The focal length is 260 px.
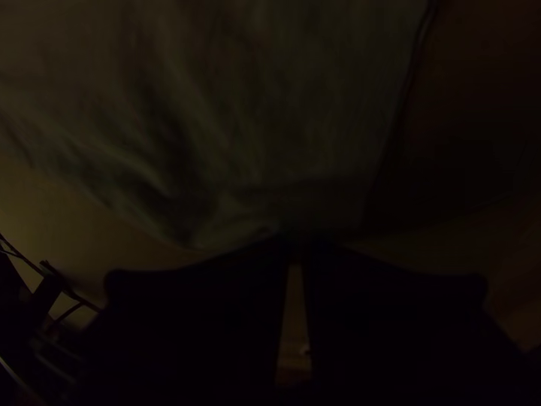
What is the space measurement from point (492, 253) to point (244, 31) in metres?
0.169

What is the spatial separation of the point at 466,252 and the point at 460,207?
3.6 cm

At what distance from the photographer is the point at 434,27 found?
0.057 m

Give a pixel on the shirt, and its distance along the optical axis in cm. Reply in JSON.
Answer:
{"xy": [237, 113], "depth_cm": 8.6}

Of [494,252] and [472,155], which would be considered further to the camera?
[494,252]

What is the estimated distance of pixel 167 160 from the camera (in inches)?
3.91

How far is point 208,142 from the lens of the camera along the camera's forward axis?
0.094 m

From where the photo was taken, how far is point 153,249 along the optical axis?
0.138 m

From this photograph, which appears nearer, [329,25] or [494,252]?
[329,25]

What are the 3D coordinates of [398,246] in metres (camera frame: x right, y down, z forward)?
(0.060, 0.022, 0.112)

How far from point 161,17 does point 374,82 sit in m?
0.078

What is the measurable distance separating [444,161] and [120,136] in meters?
0.135

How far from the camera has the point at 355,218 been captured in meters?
0.105

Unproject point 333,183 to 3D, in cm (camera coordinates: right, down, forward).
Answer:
(2.4, -0.7, 9.7)

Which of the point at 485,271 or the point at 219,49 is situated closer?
the point at 219,49

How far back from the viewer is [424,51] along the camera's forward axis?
63 mm

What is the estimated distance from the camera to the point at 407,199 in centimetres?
9.6

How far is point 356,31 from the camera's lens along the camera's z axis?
63 mm
